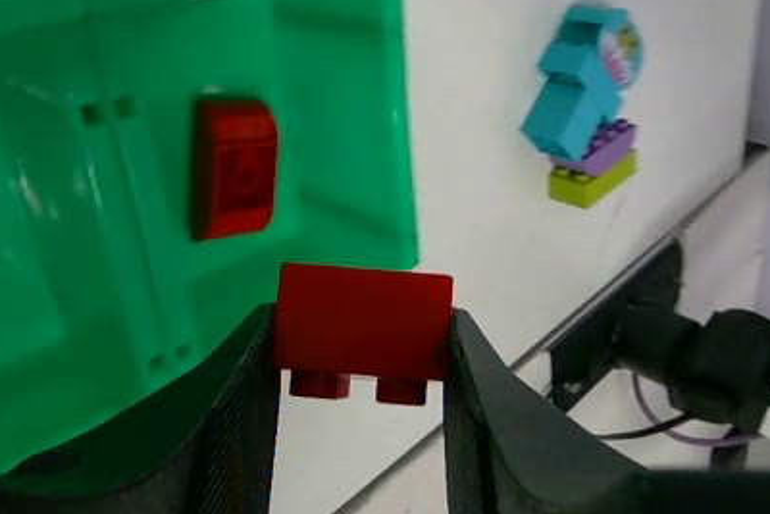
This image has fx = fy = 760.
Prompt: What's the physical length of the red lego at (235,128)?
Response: Roughly 2.3 inches at its longest.

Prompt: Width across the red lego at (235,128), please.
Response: Looks like 1.4 inches.

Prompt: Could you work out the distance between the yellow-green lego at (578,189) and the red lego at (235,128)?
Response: That's roughly 10.9 inches.

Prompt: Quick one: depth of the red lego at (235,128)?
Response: Estimated at 12.3 inches.

